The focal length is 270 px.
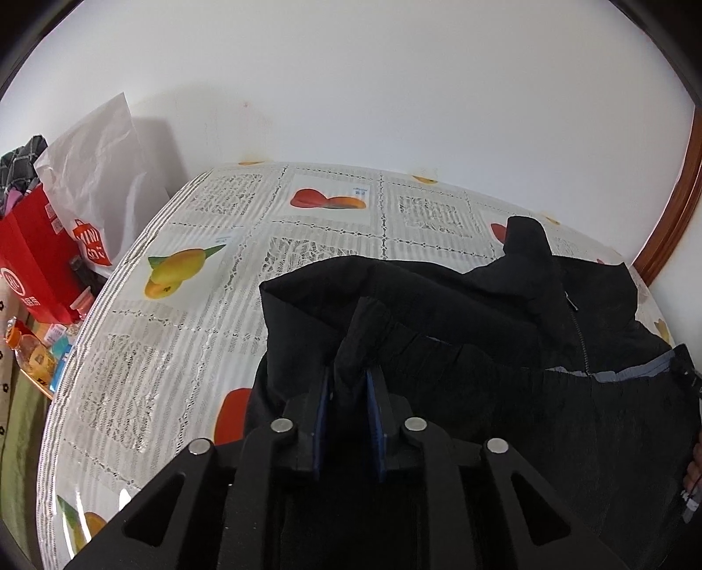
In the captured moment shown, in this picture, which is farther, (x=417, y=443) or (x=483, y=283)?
(x=483, y=283)

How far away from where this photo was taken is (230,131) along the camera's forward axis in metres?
0.297

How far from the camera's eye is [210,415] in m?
0.134

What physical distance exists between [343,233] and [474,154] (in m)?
0.238

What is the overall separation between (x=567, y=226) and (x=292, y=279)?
48.6 centimetres

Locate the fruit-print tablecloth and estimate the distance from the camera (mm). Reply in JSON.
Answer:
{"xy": [184, 307], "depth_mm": 176}

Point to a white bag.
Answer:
(97, 176)

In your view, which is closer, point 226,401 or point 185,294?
point 226,401

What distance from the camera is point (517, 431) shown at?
0.126m

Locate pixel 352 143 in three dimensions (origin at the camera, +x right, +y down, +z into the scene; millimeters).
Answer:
(8, -210, 313)

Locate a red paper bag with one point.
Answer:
(35, 254)

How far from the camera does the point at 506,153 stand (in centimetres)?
29.1

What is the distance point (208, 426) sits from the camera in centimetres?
13.0

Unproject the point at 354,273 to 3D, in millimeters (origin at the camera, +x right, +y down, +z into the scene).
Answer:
(5, -17, 154)

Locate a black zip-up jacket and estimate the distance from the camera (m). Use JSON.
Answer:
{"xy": [483, 316], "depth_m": 0.160}

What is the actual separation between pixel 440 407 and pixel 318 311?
3.30 inches

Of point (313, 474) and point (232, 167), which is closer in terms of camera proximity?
point (313, 474)

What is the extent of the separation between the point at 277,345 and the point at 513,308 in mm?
171

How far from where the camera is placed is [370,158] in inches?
12.89

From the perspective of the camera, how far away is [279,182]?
29.4 centimetres

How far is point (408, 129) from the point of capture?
29.1 cm
